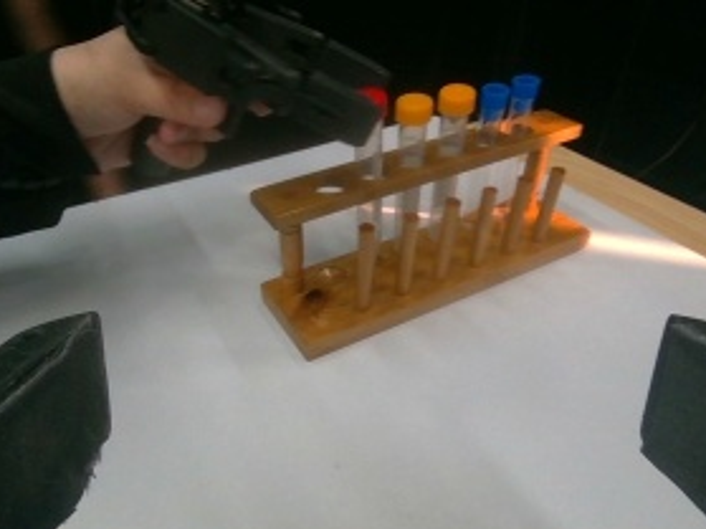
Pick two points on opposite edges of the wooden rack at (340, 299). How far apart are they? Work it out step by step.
Actual span ≈ 19.3 cm
Edges: (282, 274), (557, 193)
Apparent span = sqrt((557 - 282)^2 + (274 - 193)^2) = 287 px
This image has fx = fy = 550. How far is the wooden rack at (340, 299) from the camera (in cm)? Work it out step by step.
Depth = focal length * actual span / apparent span = 550 * 19.3 / 287 = 37.0 cm
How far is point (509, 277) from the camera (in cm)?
38.3
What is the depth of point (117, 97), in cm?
28.8
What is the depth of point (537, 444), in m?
0.281
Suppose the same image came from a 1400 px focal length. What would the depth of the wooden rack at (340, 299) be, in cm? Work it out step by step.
Depth = focal length * actual span / apparent span = 1400 * 19.3 / 287 = 94.1 cm
